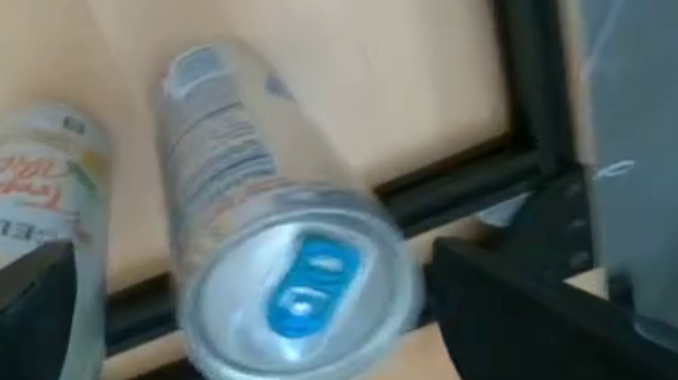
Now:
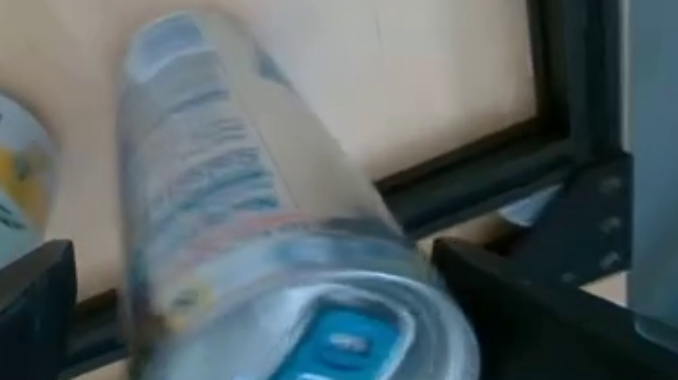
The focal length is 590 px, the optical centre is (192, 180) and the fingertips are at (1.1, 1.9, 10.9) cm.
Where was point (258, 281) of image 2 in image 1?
[263, 216]
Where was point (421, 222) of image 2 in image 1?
[412, 221]
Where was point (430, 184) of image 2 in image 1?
[418, 190]
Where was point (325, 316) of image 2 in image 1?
[309, 244]
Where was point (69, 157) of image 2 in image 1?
[122, 160]
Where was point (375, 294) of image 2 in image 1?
[344, 228]
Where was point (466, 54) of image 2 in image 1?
[444, 77]
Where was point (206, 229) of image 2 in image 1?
[226, 190]
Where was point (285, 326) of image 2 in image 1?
[282, 254]
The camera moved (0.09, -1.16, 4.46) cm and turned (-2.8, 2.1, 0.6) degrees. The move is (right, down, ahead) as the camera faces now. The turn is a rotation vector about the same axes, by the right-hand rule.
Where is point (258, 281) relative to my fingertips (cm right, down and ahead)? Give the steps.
Same point in image 1: (263, 216)
Lens distortion: small
Corrected for the turn = (263, 216) rotated by (2.8, -2.1, -0.6) degrees = (241, 186)
Parallax in y = 186 - 281 = -95 px
Pixels from centre = 186 - 180 = 6 px
Depth = (focal length × move down - pixels from centre × move ahead) / parallax = (590 × (-1.16) - 6 × 4.46) / (-95) = (-684.4 - 26.76) / (-95) = -711.16 / (-95) = 7.5 cm
Right of the camera = (x - centre x) × depth / focal length = (258 - 192) × 7.5 / 590 = 0.8 cm
Down from the camera = (y - centre y) × depth / focal length = (281 - 180) × 7.5 / 590 = 1.3 cm
Offset = (right, down, depth) - fingertips = (0.8, 1.3, 7.5) - (1.1, 1.9, 10.9) = (-0.3, -0.6, -3.4) cm
Between the fingers? maybe
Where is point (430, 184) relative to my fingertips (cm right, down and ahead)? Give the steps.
Same point in image 1: (418, 190)
Lens distortion: small
Corrected for the turn = (418, 190) rotated by (2.8, -2.1, -0.6) degrees = (394, 159)
Parallax in x = 394 - 430 = -36 px
Pixels from centre = 394 - 192 = 202 px
Depth = (focal length × move right - pixels from centre × move ahead) / parallax = (590 × 0.09 - 202 × 4.46) / (-36) = (53.1 - 900.92) / (-36) = -847.82 / (-36) = 23.6 cm
Right of the camera = (x - centre x) × depth / focal length = (430 - 192) × 23.6 / 590 = 9.5 cm
Down from the camera = (y - centre y) × depth / focal length = (184 - 180) × 23.6 / 590 = 0.2 cm
Offset = (right, down, depth) - fingertips = (9.5, 0.2, 23.6) - (1.1, 1.9, 10.9) = (8.4, -1.7, 12.7) cm
Between the fingers? no
